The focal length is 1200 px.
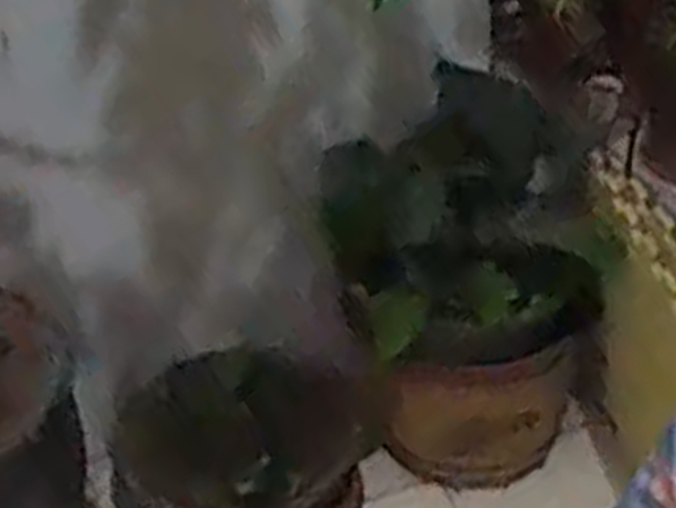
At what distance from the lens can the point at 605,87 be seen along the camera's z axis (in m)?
1.416

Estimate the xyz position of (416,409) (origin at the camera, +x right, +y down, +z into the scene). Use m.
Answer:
(0.106, 0.208, 1.607)

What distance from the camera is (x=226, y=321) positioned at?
1708mm

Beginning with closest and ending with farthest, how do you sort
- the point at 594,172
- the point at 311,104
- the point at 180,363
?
the point at 594,172 < the point at 311,104 < the point at 180,363

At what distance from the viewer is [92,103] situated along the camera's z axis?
1.495 metres

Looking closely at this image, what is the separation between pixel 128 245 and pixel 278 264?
200 millimetres

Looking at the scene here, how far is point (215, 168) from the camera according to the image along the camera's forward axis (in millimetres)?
1610

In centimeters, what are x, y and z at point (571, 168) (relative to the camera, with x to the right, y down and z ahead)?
(28.8, -10.6, 146.6)

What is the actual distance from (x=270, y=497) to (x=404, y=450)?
195mm

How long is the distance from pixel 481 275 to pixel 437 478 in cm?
34.6

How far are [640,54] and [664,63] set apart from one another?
3.3 cm

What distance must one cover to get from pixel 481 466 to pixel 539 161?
18.34 inches

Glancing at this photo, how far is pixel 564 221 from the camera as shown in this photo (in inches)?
58.67

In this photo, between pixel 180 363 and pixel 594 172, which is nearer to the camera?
pixel 594 172

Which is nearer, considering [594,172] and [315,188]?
[594,172]

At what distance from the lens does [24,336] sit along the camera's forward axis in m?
1.407

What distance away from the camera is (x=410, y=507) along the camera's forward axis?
1686 millimetres

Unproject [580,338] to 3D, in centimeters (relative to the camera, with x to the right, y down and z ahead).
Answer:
(31.9, 11.1, 155.5)

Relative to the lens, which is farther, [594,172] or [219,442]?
[219,442]

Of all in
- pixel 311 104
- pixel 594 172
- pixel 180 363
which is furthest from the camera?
pixel 180 363

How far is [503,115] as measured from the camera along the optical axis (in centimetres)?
146.5

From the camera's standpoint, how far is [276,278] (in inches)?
66.14

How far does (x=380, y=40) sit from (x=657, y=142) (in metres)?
0.383
